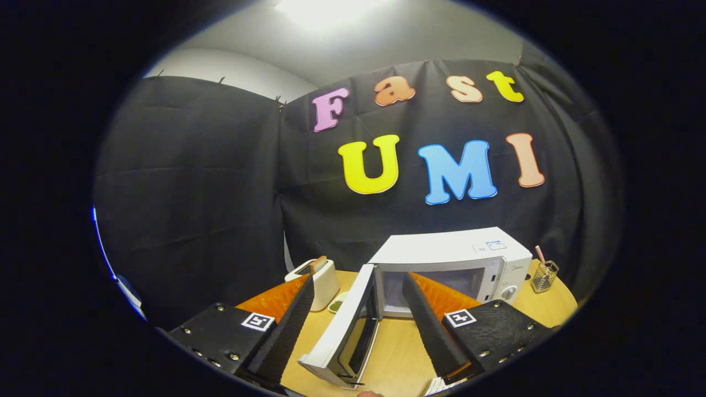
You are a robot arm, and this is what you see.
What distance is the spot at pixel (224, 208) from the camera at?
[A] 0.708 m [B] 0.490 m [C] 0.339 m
A
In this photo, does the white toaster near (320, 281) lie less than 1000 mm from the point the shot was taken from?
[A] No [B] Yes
B
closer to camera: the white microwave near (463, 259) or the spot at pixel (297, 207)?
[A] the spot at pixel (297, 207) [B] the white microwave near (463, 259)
B
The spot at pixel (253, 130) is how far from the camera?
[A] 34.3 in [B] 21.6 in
A
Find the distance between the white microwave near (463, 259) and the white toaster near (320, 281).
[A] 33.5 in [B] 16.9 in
B
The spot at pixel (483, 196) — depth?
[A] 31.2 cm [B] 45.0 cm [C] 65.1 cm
C
